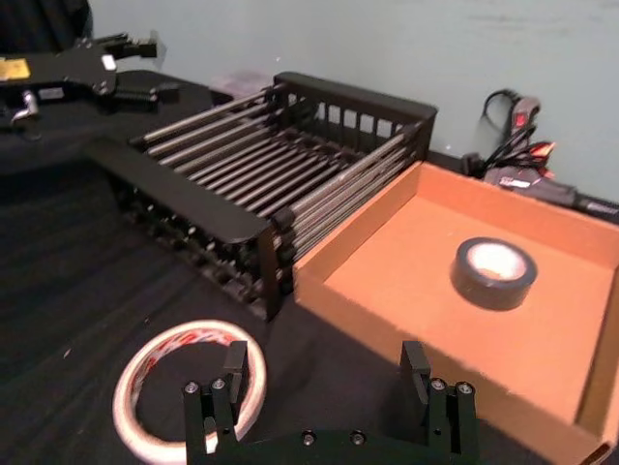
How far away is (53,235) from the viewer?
1.217 feet

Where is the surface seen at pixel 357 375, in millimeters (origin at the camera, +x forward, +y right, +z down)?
(251, 30, 90)

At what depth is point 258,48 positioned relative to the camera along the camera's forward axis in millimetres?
613

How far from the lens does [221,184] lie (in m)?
0.421

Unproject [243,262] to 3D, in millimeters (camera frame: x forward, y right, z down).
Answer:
(291, -52, 18)

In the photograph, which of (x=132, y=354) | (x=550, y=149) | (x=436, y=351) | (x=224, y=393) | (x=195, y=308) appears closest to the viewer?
(x=224, y=393)

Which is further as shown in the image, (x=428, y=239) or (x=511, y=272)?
(x=428, y=239)

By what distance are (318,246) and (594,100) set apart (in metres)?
0.315

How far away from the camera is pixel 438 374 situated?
0.762ft

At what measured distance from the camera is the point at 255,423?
8.94 inches

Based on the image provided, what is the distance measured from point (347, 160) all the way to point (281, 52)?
24.6 cm

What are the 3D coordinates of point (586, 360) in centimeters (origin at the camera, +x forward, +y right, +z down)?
(25.5, 18.6, 8.3)

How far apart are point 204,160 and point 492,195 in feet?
1.000

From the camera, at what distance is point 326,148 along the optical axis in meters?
0.477

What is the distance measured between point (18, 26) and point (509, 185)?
3.392 feet

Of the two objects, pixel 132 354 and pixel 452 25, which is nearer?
pixel 132 354

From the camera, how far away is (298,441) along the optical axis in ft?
0.397

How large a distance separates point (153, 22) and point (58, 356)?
2.369 ft

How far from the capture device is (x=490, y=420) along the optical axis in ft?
0.730

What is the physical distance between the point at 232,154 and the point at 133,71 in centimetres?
54.2

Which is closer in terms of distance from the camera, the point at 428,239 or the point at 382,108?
the point at 428,239

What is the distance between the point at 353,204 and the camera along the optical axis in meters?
0.332

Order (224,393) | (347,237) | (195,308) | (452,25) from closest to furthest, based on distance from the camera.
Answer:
(224,393)
(195,308)
(347,237)
(452,25)
